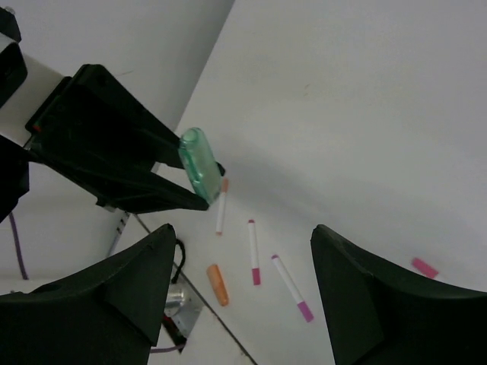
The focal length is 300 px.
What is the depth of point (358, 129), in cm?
48.7
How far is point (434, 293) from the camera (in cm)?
6.3
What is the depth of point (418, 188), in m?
0.412
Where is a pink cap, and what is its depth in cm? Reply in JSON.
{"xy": [303, 307], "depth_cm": 48.1}
